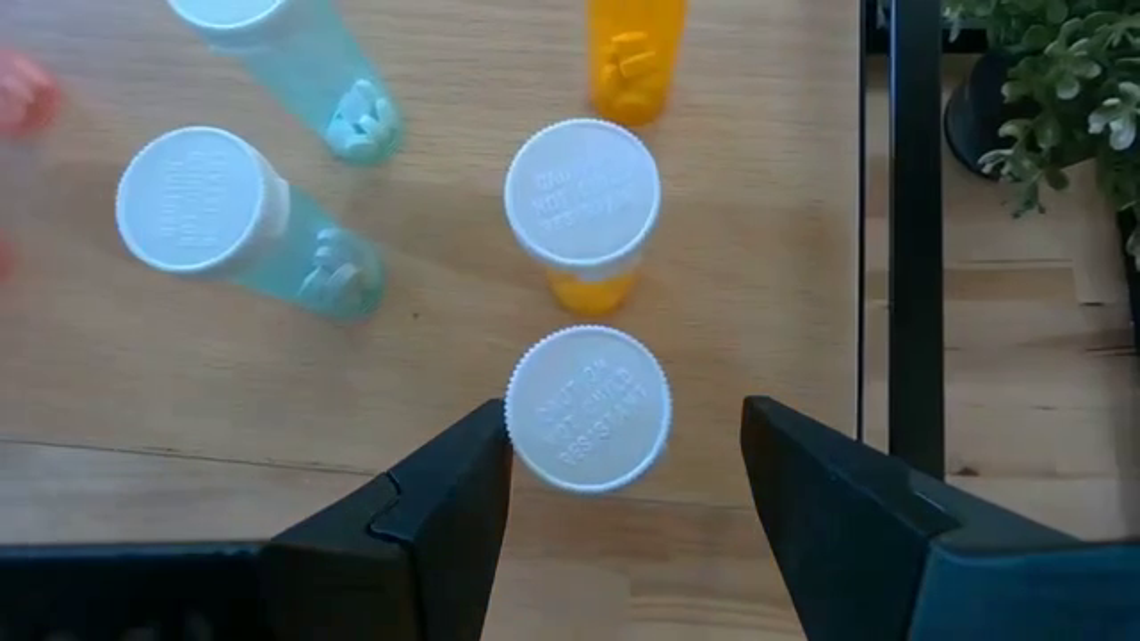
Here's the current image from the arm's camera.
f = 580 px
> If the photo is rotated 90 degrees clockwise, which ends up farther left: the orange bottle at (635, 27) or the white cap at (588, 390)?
the white cap
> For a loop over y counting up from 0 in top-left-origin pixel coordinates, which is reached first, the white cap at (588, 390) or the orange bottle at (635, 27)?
the orange bottle
